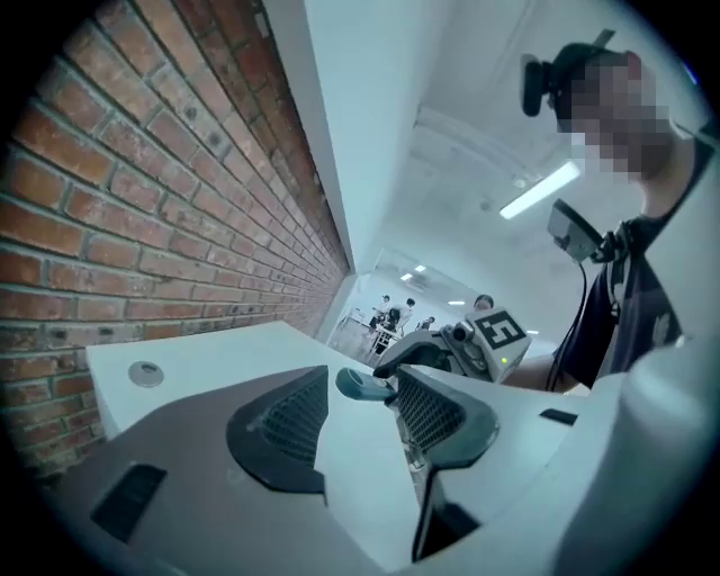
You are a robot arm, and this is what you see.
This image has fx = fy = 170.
The extra depth of pixel 453,208 over pixel 485,206 is 0.5 metres.
The photo places pixel 442,231 at a depth of 2.8 metres.
The distance between the camera and pixel 284,225 comes out to 0.6 metres.
Measured from the camera, pixel 466,258 is 2.8 metres away.
